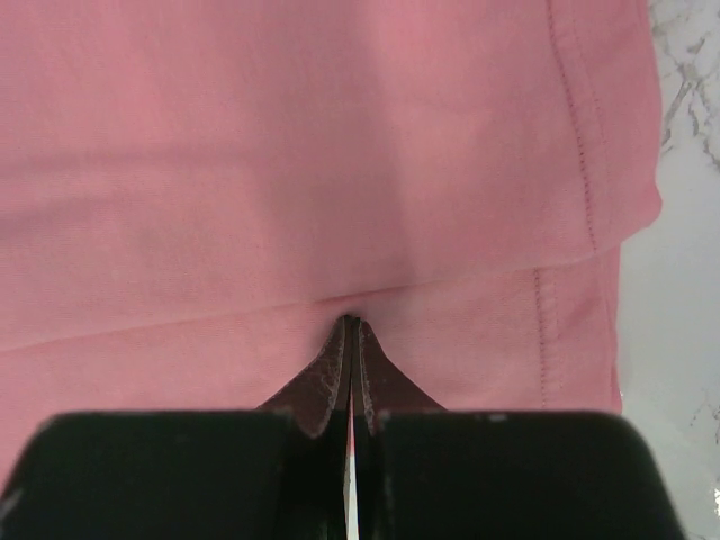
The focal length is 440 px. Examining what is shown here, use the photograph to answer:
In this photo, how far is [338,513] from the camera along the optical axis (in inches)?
2.60

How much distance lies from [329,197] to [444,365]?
0.071 metres

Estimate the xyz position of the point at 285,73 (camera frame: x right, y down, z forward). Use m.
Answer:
(-0.021, -0.057, 0.126)

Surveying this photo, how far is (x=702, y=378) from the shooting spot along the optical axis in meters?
0.164

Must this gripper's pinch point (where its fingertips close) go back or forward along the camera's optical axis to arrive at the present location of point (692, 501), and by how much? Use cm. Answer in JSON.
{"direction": "forward", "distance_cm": 3.3}

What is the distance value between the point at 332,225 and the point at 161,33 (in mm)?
72

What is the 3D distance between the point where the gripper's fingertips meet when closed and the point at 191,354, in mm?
56

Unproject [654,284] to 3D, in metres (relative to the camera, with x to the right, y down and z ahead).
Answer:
(0.103, 0.005, 0.151)

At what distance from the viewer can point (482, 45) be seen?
12.3 centimetres

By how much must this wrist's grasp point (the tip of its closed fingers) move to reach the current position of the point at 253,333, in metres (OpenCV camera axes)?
(-0.034, 0.001, 0.001)

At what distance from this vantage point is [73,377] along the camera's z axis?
0.494ft

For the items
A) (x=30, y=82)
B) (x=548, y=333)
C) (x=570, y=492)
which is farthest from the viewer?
(x=548, y=333)

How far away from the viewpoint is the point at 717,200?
14.3 centimetres

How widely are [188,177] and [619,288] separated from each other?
0.483 ft

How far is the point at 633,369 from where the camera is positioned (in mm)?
162

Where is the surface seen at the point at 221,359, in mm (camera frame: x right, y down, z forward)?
(-47, 31, 152)

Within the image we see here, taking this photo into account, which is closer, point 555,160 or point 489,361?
point 555,160

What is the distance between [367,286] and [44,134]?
0.107m

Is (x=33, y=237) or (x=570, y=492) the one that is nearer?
(x=570, y=492)

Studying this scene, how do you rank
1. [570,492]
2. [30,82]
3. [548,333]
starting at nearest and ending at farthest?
[570,492], [30,82], [548,333]

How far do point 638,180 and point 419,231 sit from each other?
70 millimetres

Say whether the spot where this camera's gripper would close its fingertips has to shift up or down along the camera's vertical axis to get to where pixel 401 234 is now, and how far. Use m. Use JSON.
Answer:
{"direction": "up", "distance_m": 0.032}

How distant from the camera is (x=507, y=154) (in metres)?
0.131

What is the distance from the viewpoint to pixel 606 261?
0.146m

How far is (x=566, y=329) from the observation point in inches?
5.99

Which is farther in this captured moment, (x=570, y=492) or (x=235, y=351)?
(x=235, y=351)

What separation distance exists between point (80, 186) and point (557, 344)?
163 millimetres
